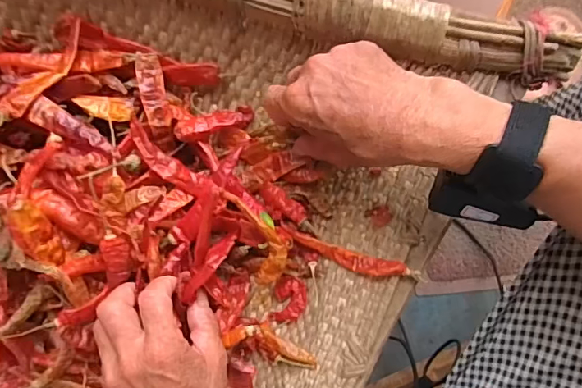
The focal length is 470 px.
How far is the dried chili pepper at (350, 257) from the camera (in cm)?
37.1
